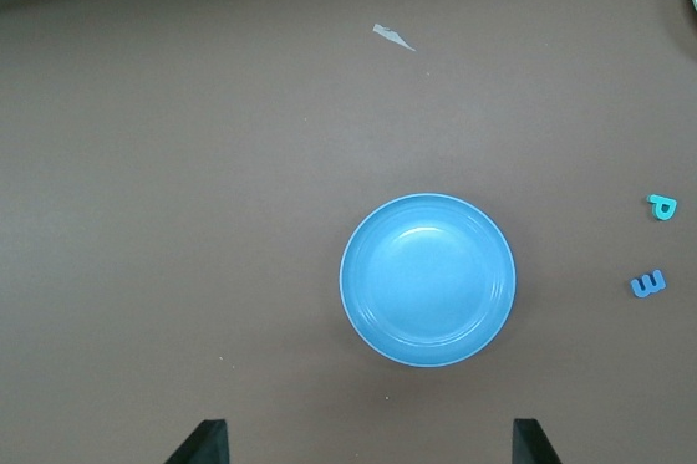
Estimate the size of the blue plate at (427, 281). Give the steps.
True span ≈ 19.8 cm
Edge pixels: (339, 279), (515, 279)
Apparent span = 515 - 339 = 176 px
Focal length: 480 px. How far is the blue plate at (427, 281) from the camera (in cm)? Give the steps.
Depth = focal length * true span / apparent span = 480 * 19.8 / 176 = 54.0 cm
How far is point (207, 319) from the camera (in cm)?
57.8
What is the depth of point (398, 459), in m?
0.58
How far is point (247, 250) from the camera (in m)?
0.57
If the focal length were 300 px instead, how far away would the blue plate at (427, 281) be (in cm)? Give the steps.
Depth = focal length * true span / apparent span = 300 * 19.8 / 176 = 33.8 cm
